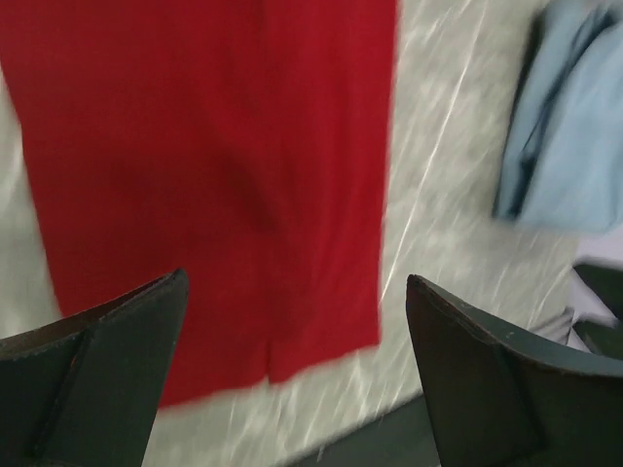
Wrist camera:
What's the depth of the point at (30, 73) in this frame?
16.1 centimeters
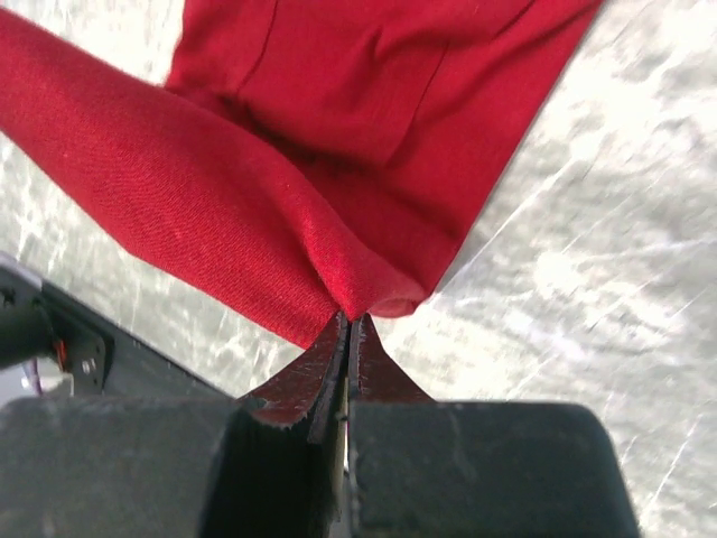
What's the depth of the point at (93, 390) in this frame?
46.2 centimeters
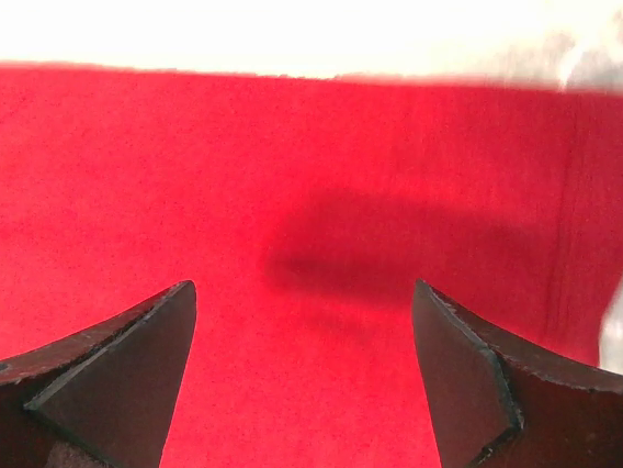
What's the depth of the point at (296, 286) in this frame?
18.7 centimeters
